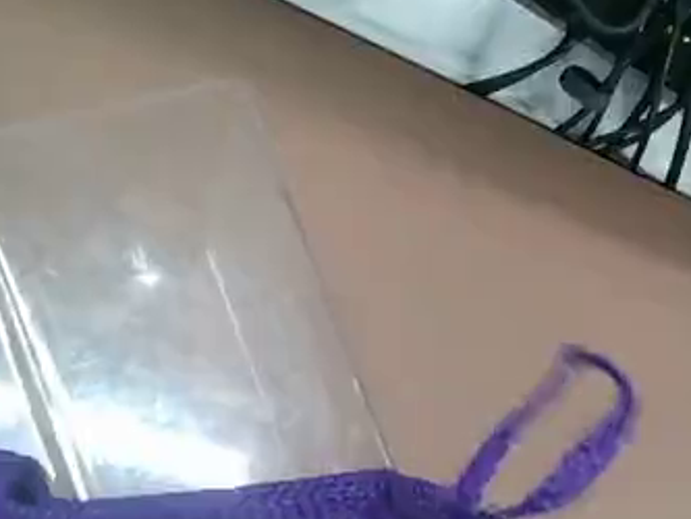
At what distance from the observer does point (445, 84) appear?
1.415 feet

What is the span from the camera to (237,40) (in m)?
0.415

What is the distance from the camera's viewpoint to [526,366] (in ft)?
1.284

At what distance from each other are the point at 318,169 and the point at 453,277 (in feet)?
0.277

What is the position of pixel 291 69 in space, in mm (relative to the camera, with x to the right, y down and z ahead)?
(-25, -94, 416)

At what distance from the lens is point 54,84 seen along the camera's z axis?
39.1 centimetres

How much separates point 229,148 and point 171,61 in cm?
5.0

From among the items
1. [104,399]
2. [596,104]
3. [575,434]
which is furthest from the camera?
[596,104]

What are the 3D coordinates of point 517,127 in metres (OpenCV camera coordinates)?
(0.093, -0.071, 0.431)

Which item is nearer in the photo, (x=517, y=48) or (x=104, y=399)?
(x=104, y=399)

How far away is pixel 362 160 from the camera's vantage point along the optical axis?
0.408m

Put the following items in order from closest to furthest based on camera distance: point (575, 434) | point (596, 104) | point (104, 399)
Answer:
point (104, 399) → point (575, 434) → point (596, 104)

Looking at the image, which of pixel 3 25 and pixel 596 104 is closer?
pixel 3 25

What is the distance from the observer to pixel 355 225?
39.7cm

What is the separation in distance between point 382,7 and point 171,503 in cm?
31.3

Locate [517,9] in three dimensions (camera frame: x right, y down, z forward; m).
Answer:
(0.099, -0.143, 0.460)

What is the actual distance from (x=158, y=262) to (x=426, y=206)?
0.428 ft

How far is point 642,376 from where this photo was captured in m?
0.401

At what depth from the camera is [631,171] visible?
441mm

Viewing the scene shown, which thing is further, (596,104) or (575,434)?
(596,104)

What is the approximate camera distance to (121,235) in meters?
0.375

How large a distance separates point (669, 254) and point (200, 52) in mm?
265

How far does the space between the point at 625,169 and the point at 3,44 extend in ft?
1.029
